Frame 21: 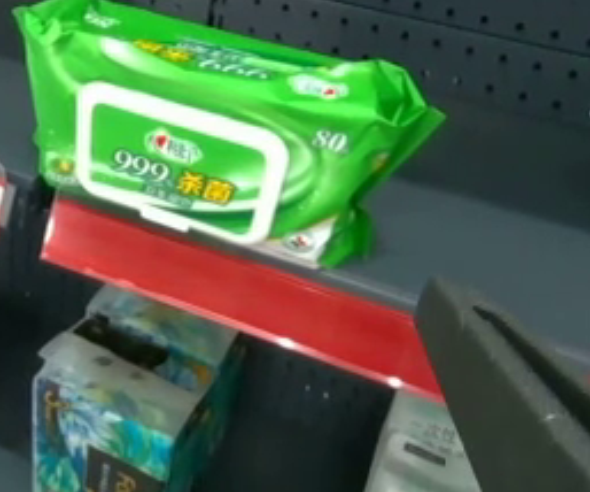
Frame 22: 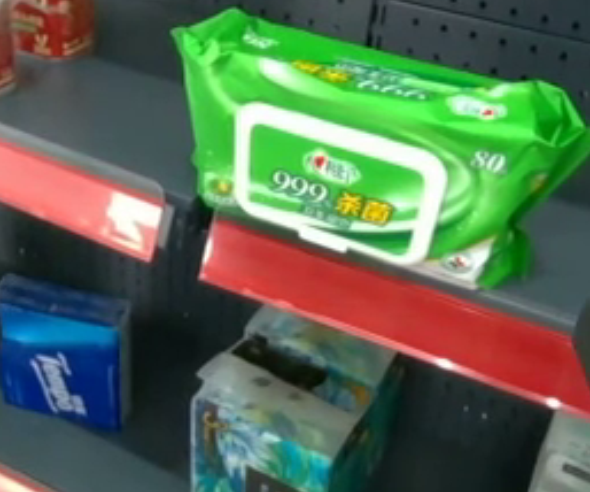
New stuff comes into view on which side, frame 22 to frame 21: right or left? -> right
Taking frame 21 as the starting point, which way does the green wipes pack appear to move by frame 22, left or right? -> right
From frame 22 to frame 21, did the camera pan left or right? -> right
